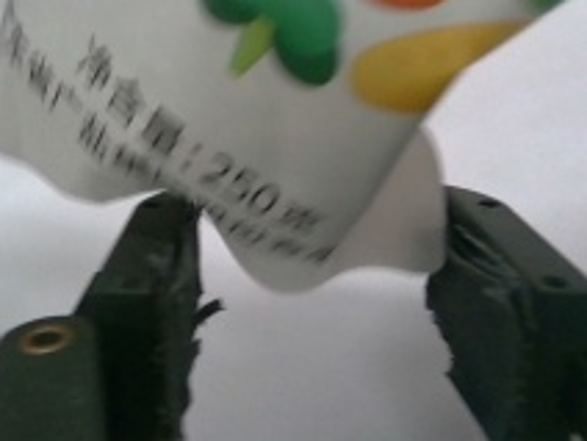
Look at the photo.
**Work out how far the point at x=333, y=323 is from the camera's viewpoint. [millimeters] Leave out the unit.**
159

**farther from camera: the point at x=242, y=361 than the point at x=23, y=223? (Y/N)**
N

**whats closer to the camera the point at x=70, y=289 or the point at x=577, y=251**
point at x=577, y=251

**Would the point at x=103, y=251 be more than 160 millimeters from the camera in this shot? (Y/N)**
Y

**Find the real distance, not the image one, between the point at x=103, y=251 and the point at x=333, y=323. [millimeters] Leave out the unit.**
93

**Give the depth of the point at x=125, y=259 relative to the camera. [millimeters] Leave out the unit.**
80

